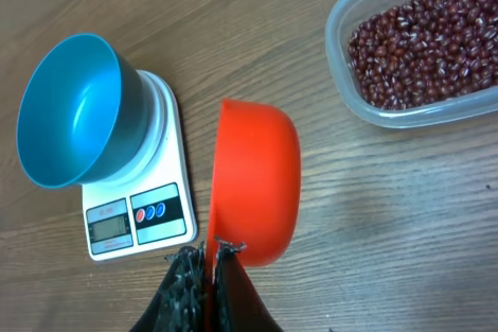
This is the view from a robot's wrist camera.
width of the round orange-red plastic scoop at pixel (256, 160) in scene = 1.1 in
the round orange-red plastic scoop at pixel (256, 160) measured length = 2.1 in
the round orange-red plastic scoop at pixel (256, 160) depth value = 4.1 in
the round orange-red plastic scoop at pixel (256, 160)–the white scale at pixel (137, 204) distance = 12.0 in
